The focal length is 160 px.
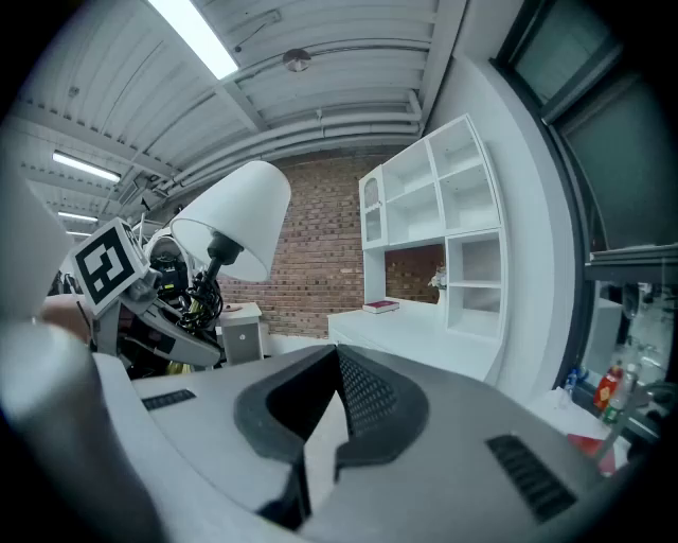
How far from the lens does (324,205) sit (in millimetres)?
1611

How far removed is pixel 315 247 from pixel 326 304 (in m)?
0.596

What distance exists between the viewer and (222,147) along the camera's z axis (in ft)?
4.586

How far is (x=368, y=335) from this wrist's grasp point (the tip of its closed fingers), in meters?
0.747

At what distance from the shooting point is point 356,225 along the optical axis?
157.2 cm

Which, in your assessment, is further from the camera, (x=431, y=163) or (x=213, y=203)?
(x=431, y=163)

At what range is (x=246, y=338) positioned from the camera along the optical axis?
55.08 inches

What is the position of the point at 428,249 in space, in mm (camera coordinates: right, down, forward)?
(877, -183, 1470)

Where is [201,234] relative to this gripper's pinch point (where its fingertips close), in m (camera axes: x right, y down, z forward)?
(-0.218, -0.107, 0.103)

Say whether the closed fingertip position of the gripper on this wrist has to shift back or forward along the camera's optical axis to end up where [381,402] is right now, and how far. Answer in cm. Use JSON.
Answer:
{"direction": "back", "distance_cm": 4.9}

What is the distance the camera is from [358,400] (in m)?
0.074

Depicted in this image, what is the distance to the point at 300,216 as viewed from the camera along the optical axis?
5.385ft

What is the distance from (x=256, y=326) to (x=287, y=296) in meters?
0.459

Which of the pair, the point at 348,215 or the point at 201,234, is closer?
the point at 201,234

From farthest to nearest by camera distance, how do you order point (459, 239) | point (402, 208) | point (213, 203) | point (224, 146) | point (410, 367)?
point (224, 146) → point (402, 208) → point (459, 239) → point (213, 203) → point (410, 367)

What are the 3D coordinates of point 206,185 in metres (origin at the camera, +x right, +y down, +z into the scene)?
(-2.061, -1.276, 1.865)

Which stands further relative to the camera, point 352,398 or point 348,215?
point 348,215

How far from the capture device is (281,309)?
1653 millimetres

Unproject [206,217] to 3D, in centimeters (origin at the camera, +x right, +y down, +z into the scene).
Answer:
(-14.9, -5.6, 14.3)

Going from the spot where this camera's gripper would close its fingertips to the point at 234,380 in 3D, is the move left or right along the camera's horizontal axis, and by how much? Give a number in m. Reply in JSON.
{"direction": "left", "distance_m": 0.038}

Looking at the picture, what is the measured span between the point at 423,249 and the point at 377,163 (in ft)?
3.433

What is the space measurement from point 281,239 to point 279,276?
15.85 inches

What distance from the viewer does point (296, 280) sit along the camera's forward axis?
5.369ft

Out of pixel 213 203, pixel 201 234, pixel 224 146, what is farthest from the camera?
pixel 224 146

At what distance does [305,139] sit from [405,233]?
141.0 cm

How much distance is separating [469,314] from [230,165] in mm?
2842

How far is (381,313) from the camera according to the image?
1.148 meters
